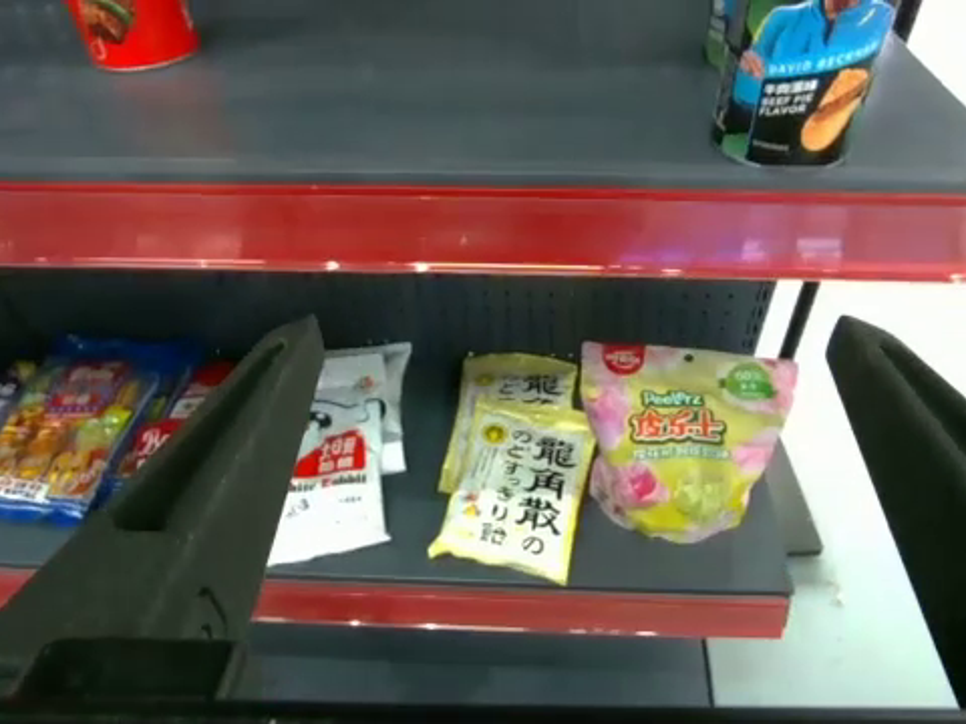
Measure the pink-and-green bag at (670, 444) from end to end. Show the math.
Actual size ≈ 15.2 cm
Endpoints: (597, 437), (773, 454)
Apparent size = √((773 - 597)² + (454 - 437)²) = 177 px
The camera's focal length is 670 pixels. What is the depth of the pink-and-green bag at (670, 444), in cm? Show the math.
Depth = focal length · actual size / apparent size = 670 · 15.2 / 177 = 57.5 cm
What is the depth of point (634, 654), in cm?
98.6
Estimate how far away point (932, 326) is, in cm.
170.1
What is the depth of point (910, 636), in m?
1.144
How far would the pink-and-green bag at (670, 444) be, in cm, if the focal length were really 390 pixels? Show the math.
Depth = focal length · actual size / apparent size = 390 · 15.2 / 177 = 33.5 cm
